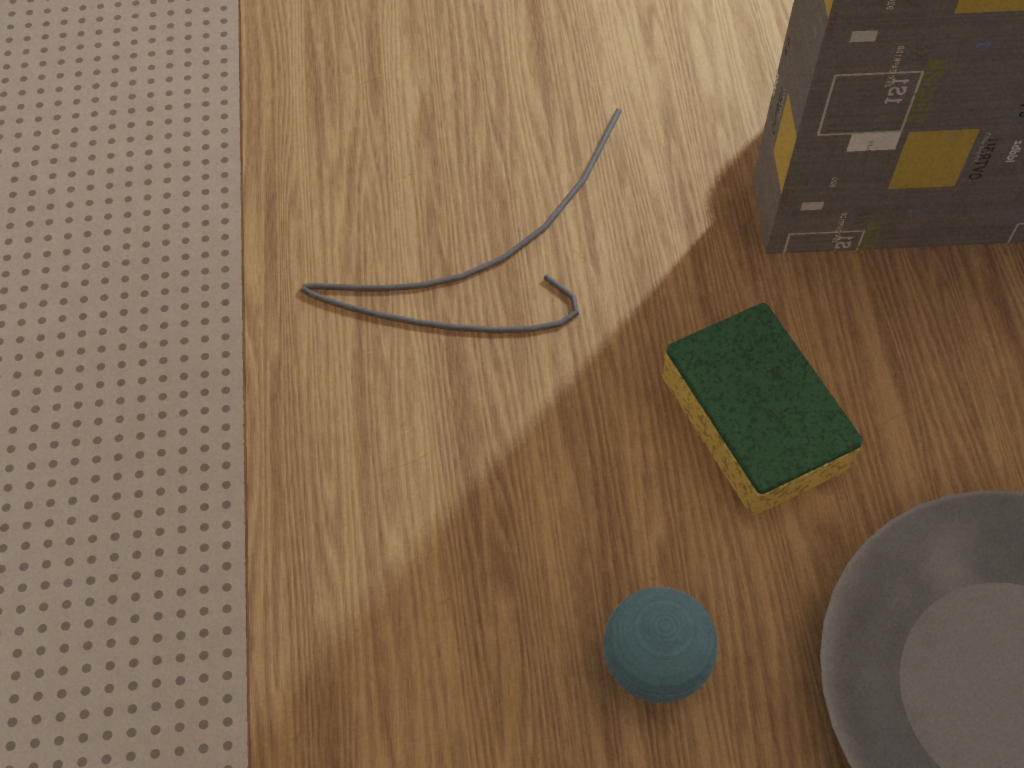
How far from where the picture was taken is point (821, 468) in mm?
713

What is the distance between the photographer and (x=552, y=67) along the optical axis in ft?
2.914

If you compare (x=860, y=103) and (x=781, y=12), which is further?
(x=781, y=12)

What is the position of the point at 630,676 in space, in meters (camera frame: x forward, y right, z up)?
(0.645, 0.057, -0.141)

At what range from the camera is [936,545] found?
703 millimetres

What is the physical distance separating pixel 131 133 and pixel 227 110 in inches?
5.96

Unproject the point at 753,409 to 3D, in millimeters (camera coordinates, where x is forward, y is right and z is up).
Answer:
(721, 130, -14)

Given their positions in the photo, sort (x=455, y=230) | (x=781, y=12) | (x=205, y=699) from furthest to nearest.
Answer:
(x=205, y=699) > (x=781, y=12) > (x=455, y=230)

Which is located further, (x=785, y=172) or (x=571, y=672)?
(x=785, y=172)

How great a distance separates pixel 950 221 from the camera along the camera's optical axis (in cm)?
79.1

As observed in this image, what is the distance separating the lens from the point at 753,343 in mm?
742

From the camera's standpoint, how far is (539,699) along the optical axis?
68.0cm

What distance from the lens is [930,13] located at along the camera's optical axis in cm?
64.1

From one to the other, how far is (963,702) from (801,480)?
0.449 feet

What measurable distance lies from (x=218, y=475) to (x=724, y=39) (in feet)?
3.595

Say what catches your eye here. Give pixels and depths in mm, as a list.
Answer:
- sponge (760, 408): 722 mm

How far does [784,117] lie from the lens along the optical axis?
0.743 metres

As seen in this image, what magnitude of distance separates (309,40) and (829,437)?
444 mm
